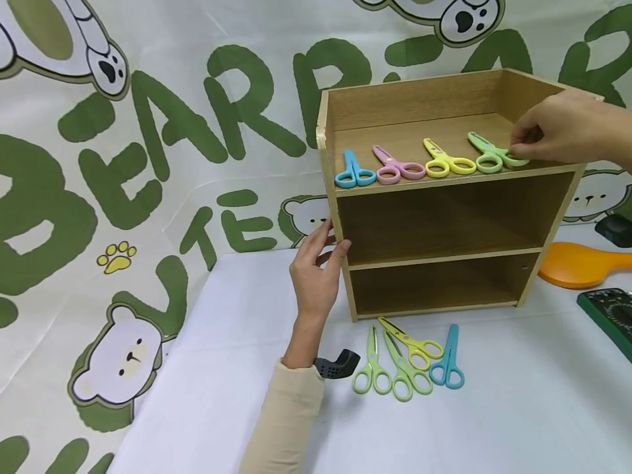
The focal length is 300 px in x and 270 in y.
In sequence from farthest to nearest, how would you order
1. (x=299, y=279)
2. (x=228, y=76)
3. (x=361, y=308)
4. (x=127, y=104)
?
1. (x=361, y=308)
2. (x=228, y=76)
3. (x=127, y=104)
4. (x=299, y=279)

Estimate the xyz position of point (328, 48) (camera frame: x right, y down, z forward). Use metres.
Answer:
(0.021, -0.341, 0.496)

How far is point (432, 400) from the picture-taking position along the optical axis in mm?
432

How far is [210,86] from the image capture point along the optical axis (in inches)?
22.20

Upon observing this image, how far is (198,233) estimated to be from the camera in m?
0.70

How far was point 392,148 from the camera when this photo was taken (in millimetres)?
454

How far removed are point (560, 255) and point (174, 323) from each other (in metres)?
0.82

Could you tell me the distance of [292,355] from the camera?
390 mm

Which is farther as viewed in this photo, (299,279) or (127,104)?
(127,104)

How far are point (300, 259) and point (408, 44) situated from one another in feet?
1.42

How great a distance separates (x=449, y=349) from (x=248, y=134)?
0.58 metres

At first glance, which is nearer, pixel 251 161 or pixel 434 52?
pixel 434 52

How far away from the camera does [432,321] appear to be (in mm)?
549

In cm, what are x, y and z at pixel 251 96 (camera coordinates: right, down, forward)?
(-11.3, -28.2, 56.4)

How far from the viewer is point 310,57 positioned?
50.9cm

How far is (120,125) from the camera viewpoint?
47.8 centimetres

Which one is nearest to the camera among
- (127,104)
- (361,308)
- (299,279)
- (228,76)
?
(299,279)

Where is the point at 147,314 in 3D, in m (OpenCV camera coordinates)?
(-0.308, 0.159, 0.604)

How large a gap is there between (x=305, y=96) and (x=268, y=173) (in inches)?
7.78

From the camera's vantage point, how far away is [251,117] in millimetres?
590

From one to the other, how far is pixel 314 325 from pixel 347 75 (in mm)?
453

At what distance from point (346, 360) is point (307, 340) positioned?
6.0cm

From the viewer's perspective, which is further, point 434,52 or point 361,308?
point 361,308
